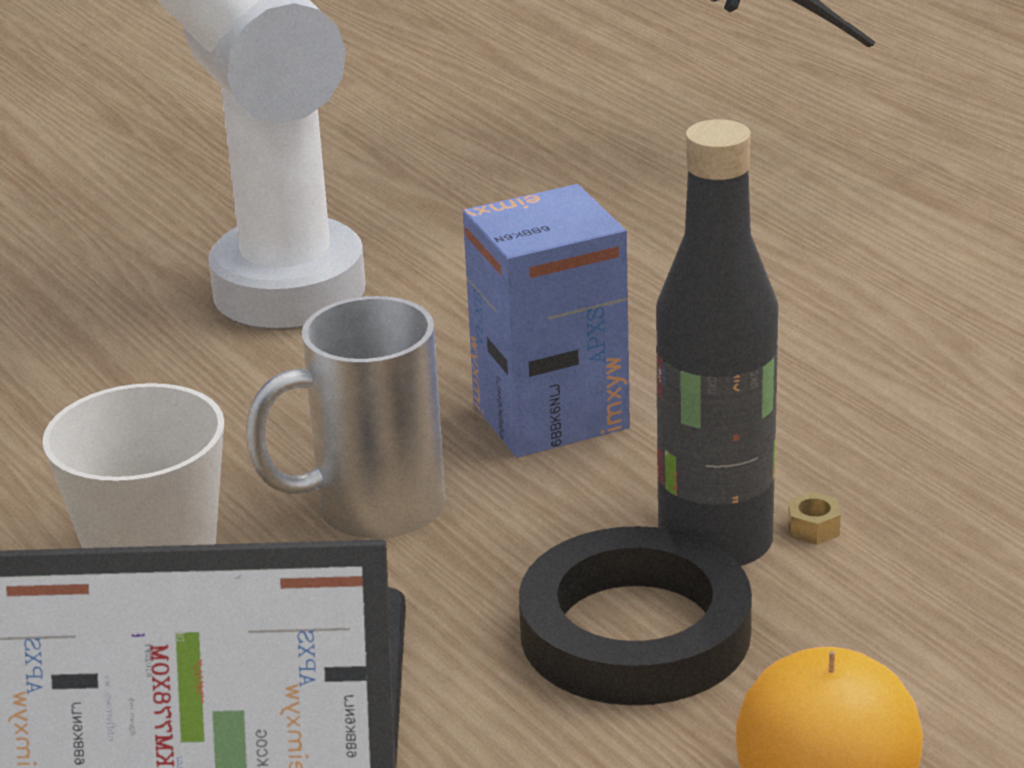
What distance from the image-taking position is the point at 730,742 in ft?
3.45

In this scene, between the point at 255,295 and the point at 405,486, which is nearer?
the point at 405,486

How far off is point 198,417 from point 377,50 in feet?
2.13

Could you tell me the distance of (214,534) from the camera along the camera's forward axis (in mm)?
1177

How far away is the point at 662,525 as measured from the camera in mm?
1179

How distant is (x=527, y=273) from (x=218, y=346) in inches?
10.17

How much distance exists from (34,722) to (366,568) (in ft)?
0.46

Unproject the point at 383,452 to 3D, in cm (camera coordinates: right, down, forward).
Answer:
(-6.6, 3.5, 117.7)

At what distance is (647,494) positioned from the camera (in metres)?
1.23

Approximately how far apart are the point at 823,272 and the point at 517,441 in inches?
10.98

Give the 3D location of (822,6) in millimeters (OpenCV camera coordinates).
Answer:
(205, -249, 1508)

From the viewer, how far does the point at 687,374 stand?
3.654 feet

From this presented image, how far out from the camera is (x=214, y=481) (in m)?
1.15

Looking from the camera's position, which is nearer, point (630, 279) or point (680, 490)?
point (680, 490)

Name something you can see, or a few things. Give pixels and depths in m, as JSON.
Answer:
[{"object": "bottle", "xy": [717, 358], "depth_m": 1.104}]

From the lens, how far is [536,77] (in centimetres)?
171.1

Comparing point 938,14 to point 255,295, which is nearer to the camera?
point 255,295

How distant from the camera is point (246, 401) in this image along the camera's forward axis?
1.33 m
